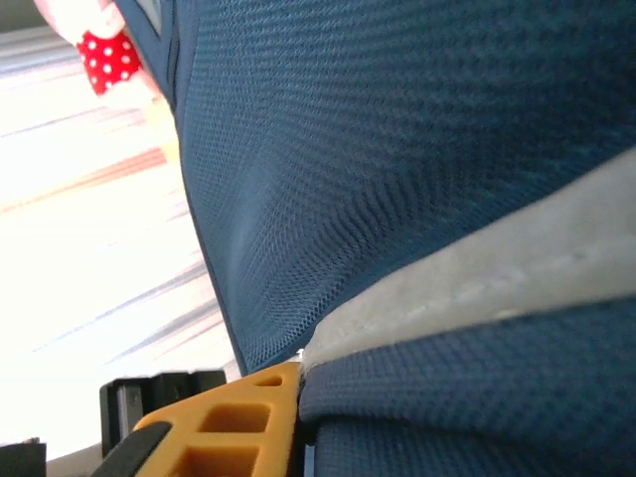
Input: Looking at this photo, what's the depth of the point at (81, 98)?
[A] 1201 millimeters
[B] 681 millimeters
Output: [B]
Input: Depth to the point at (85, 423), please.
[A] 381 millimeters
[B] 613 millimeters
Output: [B]
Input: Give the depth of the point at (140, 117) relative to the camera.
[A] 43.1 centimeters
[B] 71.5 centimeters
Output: [B]
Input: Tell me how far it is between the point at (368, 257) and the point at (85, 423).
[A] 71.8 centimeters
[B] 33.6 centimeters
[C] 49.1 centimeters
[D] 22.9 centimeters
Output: [A]
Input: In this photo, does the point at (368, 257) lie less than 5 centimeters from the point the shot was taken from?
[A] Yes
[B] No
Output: [B]
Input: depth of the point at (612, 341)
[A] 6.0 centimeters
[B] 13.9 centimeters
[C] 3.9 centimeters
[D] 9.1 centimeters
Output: [C]
